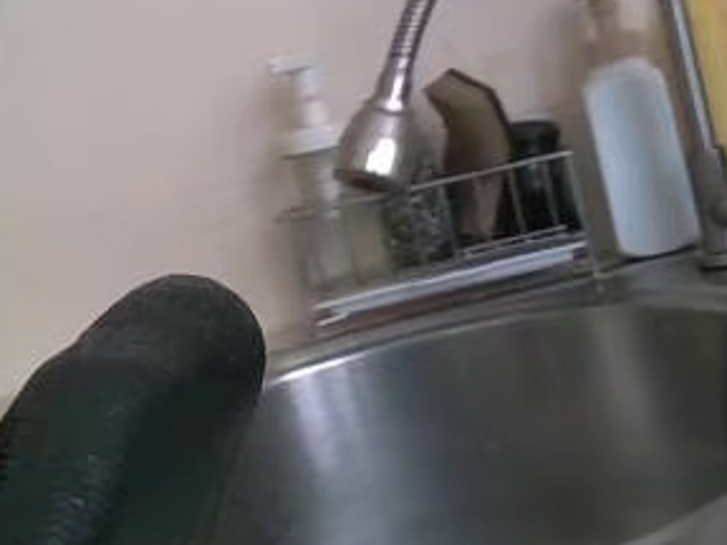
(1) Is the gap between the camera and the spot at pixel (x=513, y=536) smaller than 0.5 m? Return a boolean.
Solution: false
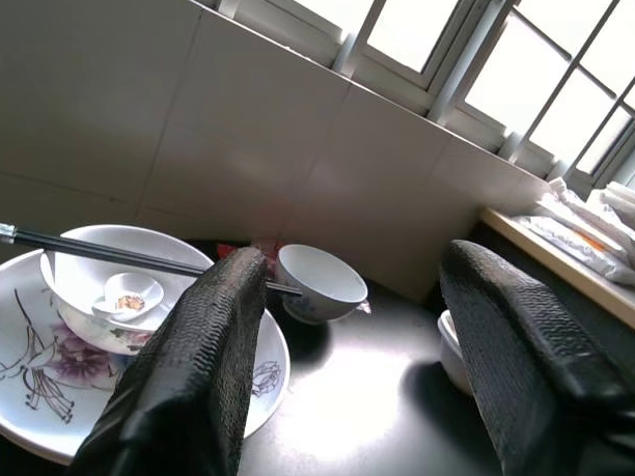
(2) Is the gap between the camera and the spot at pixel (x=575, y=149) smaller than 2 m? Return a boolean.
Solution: true
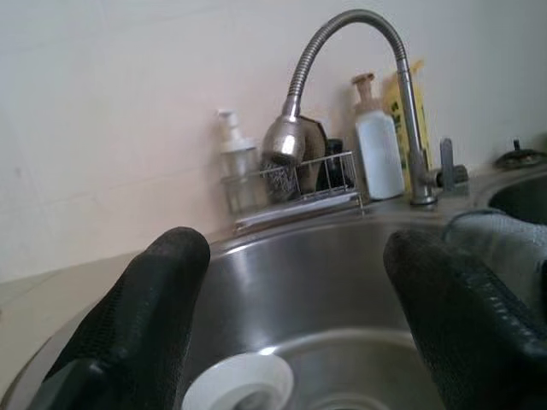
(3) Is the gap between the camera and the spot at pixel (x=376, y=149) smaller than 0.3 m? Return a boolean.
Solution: false
